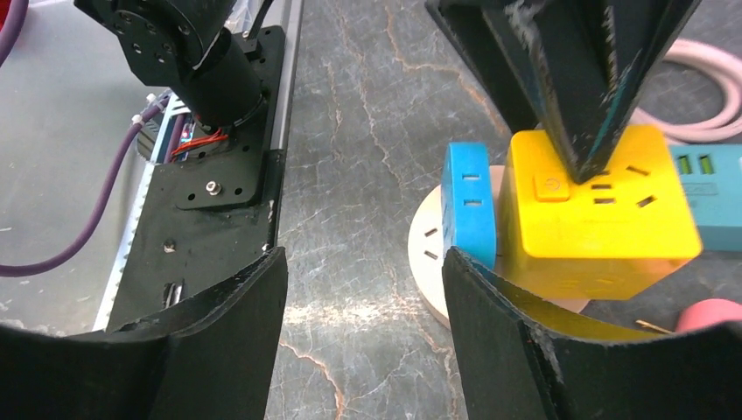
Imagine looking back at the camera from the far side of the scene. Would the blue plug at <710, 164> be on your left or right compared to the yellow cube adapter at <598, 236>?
Left.

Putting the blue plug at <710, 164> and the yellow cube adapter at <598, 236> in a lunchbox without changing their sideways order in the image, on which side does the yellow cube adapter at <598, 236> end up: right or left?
Left.

